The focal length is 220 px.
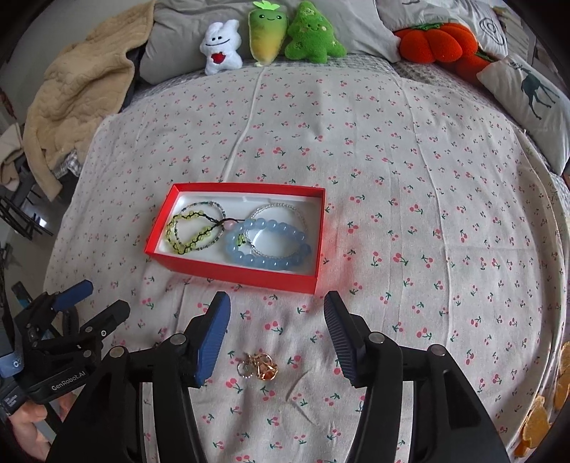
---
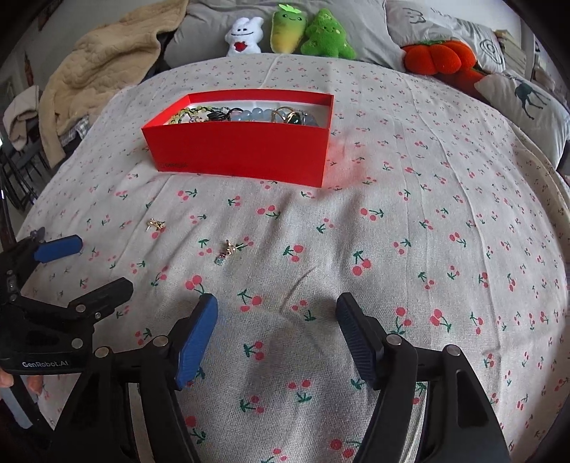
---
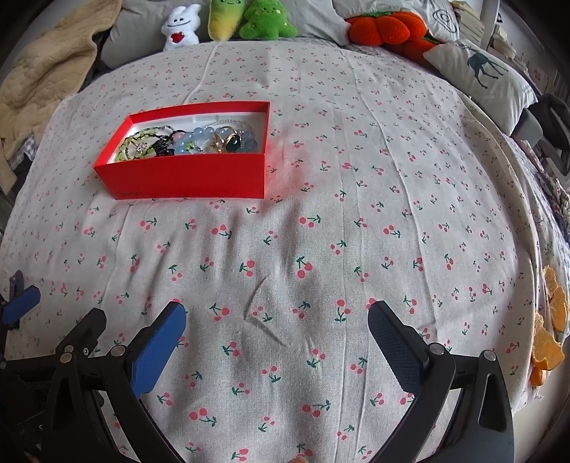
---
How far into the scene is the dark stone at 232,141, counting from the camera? 17.9 cm.
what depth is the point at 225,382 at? 12.4 cm.
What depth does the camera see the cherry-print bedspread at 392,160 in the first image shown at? 27.5 cm.
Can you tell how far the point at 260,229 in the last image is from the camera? 18.8 cm.
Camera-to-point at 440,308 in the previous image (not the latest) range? 10.4 cm.
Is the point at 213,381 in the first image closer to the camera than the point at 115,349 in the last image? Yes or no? No.
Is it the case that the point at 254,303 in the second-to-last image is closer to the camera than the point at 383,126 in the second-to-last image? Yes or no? Yes.
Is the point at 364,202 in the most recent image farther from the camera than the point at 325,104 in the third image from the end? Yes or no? No.
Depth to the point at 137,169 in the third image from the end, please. 35.7 cm.
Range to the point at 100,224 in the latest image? 18.1 cm.
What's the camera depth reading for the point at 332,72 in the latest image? 32.7 cm.
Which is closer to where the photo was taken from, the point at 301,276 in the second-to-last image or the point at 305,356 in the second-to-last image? The point at 305,356 in the second-to-last image.
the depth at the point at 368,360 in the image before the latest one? 6.8 cm.
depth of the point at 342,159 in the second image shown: 20.2 cm.
